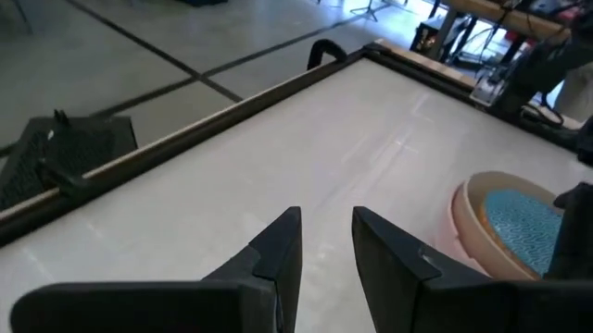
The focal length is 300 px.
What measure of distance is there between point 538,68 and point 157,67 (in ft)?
7.840

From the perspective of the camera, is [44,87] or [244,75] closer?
[44,87]

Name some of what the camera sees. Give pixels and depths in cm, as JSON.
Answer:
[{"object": "light-blue bowl", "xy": [527, 229], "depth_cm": 29.5}]

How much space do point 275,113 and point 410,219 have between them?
29.8 cm

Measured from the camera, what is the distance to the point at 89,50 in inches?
90.91

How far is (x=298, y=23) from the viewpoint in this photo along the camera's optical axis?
3.506 m

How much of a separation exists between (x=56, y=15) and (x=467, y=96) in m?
3.417

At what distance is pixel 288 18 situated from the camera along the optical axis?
3617mm

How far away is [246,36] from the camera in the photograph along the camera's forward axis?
9.807 feet

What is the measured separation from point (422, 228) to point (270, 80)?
7.142ft

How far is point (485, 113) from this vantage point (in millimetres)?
712

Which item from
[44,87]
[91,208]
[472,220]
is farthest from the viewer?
[44,87]

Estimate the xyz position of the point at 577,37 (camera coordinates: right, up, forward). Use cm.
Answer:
(37.5, 17.7, 40.1)

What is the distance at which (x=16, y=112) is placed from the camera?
169.9cm

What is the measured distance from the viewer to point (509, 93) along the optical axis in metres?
0.658

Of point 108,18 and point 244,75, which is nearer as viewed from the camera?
point 244,75

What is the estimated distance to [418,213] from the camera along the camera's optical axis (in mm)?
436

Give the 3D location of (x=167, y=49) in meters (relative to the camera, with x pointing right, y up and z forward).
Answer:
(-1.114, 1.009, 2.511)
